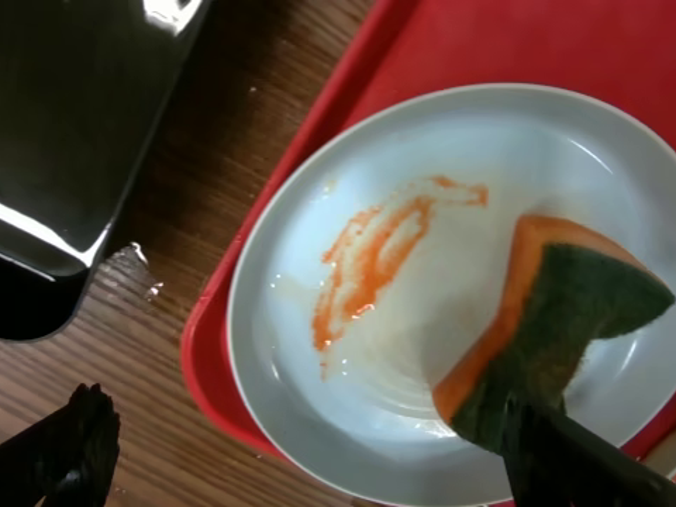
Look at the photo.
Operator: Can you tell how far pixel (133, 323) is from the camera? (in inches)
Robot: 7.6
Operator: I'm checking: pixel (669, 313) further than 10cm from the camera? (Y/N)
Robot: Y.
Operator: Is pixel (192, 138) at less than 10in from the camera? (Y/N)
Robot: Y.
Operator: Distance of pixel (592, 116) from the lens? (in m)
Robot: 0.162
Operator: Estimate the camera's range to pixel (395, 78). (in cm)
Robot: 16.2
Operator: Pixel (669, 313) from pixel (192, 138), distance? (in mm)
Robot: 201
